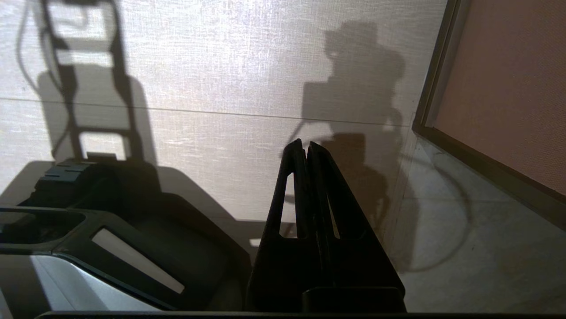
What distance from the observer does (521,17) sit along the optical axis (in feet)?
0.92

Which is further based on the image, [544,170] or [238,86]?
[238,86]

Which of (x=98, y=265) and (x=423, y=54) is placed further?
(x=423, y=54)

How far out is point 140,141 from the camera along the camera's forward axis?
474mm

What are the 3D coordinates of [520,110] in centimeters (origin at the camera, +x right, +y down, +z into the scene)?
(22.7, -4.6, 27.2)

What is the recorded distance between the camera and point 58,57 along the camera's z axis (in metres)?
0.42

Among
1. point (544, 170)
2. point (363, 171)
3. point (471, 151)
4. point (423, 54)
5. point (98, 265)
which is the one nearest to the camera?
point (544, 170)

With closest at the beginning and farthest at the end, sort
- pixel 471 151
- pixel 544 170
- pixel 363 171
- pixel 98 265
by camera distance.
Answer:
pixel 544 170, pixel 98 265, pixel 471 151, pixel 363 171

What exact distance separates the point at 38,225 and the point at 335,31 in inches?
17.07

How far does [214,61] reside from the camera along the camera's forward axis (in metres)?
0.42

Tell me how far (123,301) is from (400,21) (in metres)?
0.48

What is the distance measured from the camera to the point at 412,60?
420 millimetres

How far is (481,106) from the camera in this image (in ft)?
1.06

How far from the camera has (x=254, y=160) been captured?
48.2 centimetres

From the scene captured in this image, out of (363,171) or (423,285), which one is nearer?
(363,171)

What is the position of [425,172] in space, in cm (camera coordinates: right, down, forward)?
(24.0, 2.3, 48.6)

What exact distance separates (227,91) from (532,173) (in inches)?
14.96

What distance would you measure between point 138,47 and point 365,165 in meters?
0.40

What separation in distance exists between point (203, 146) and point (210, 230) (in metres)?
0.17

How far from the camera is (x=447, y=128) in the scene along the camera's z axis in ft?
1.25

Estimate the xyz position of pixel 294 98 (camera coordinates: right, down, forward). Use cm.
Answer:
(1.6, -9.4, 44.3)

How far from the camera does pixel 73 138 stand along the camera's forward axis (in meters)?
0.47

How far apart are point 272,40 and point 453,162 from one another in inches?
14.04
